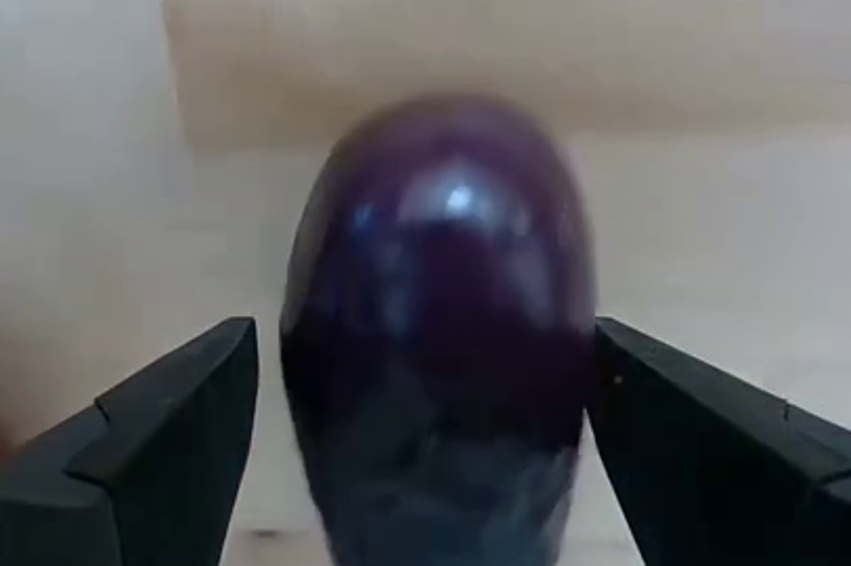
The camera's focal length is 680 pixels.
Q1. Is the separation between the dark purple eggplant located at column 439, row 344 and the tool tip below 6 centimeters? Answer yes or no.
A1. yes

